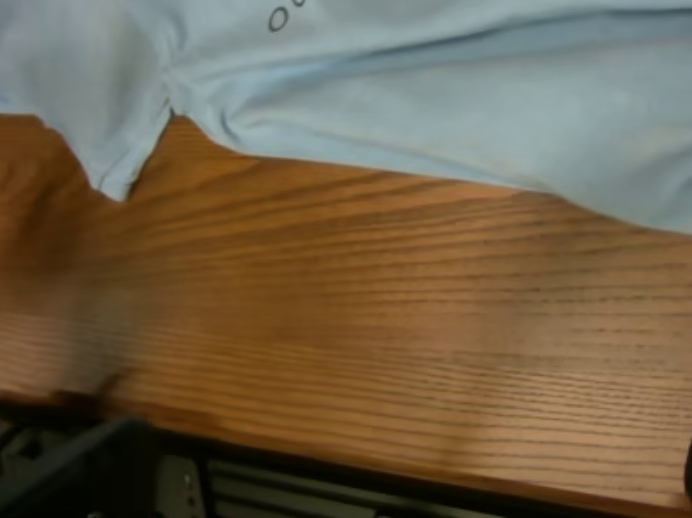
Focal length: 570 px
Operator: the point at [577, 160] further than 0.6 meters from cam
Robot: no
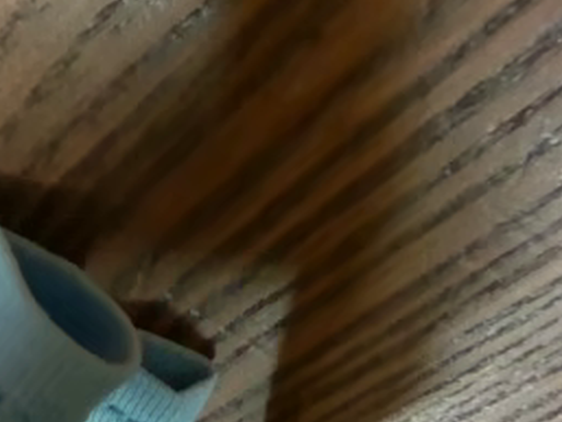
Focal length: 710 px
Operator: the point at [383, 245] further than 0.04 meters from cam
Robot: yes
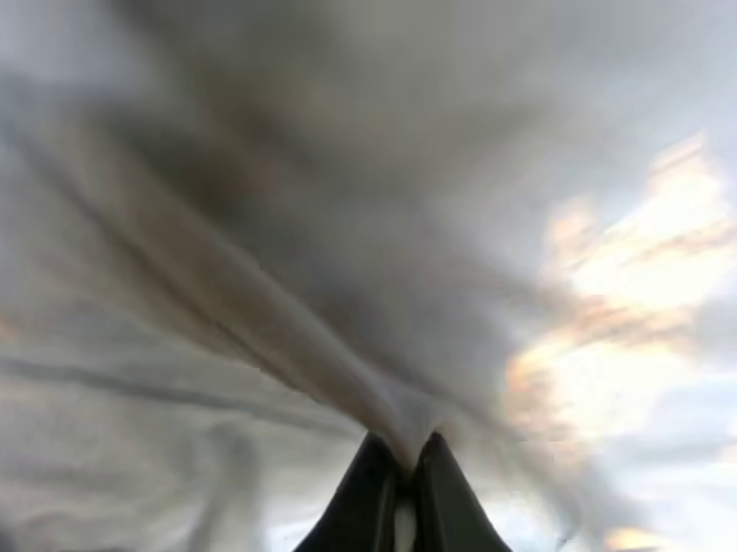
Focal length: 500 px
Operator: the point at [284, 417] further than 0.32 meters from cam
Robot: no
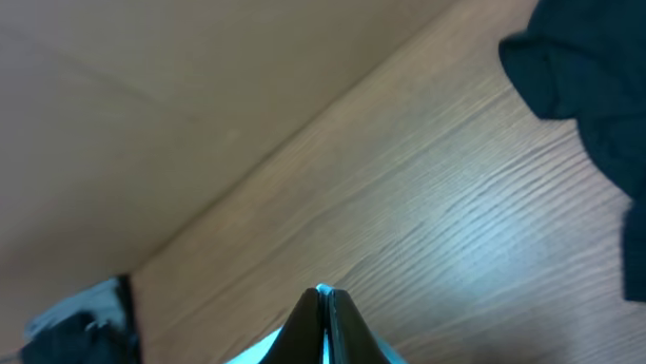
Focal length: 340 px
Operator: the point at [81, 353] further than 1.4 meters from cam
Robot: no
